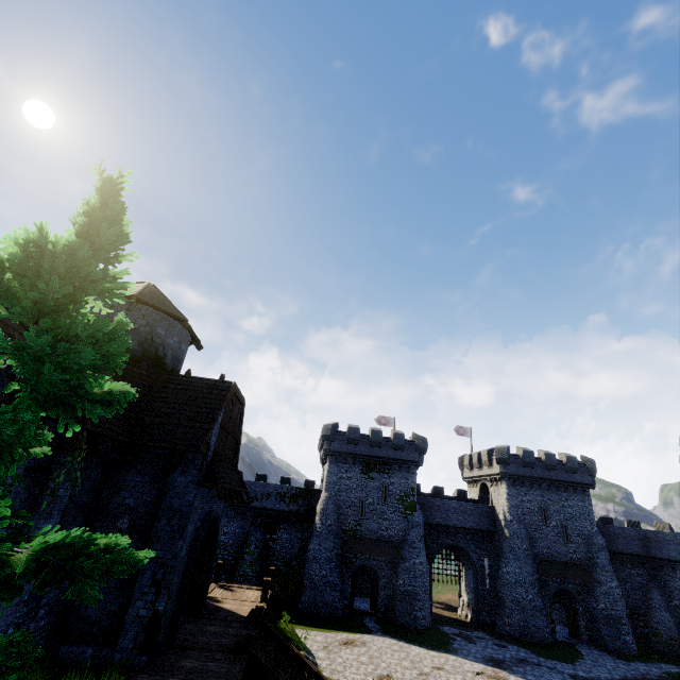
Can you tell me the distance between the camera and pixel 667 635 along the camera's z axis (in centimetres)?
3297

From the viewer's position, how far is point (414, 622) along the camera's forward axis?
101 ft

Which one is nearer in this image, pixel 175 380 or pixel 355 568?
pixel 175 380

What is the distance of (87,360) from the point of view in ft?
13.6

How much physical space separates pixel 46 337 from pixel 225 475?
11.5m

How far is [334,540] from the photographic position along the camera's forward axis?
33.2m

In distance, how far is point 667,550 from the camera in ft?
117

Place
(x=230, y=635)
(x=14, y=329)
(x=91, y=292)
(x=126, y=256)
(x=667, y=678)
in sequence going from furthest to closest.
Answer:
(x=667, y=678), (x=230, y=635), (x=14, y=329), (x=126, y=256), (x=91, y=292)

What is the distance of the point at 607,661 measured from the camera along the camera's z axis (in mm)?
28250

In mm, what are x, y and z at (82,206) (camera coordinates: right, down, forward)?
(-4280, -2215, 5648)

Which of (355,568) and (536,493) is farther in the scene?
(536,493)

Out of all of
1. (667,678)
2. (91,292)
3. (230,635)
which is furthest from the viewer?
(667,678)

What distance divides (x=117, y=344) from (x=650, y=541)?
53380 mm

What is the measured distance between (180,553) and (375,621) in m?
27.9

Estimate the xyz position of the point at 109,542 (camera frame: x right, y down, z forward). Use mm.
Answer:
(-2807, 2470, 4148)

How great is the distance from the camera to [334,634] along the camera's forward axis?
1003 inches

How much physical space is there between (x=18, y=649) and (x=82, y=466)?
246 inches

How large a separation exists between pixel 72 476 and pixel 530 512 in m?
41.7

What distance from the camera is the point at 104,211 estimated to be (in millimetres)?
5484

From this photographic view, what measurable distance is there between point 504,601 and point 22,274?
4463 centimetres

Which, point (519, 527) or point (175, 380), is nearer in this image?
point (175, 380)

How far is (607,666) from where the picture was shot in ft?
88.9

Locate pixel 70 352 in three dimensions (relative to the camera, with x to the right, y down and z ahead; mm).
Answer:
(-3047, 138, 3846)
